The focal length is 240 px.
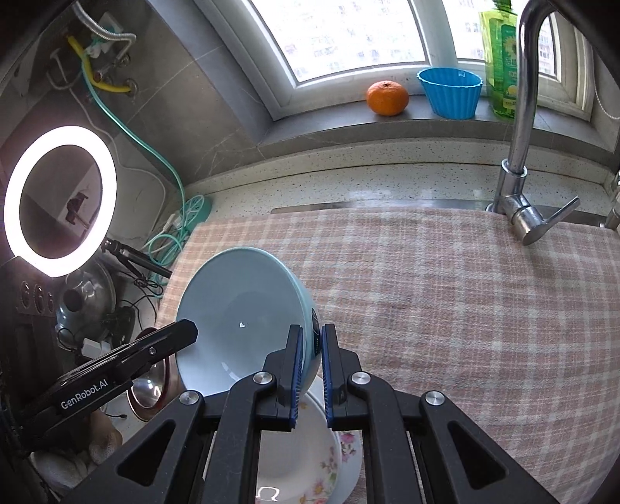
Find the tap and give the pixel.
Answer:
[519,128]

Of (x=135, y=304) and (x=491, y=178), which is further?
(x=135, y=304)

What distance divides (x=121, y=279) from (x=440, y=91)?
0.93 metres

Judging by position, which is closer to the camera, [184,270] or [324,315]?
[324,315]

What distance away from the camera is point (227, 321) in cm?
16.0

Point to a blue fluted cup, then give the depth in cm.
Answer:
(452, 93), 23.4 cm

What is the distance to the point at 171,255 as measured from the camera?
0.53 m

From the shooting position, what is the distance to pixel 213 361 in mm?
154

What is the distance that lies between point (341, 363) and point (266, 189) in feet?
1.58

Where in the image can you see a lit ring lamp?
(58, 202)

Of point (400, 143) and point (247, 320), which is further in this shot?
point (400, 143)

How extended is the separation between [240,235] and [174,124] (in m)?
0.33

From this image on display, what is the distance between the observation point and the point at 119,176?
453 mm

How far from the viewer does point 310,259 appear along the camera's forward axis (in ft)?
1.07

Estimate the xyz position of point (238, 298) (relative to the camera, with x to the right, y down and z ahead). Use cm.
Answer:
(-5.0, 2.0, 15.8)

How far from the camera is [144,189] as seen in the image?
0.53m

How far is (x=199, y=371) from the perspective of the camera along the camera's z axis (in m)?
0.14

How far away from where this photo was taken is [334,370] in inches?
3.30

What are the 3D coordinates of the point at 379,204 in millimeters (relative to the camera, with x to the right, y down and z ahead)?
(110, -105, 365)

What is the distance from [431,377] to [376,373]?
0.06 m
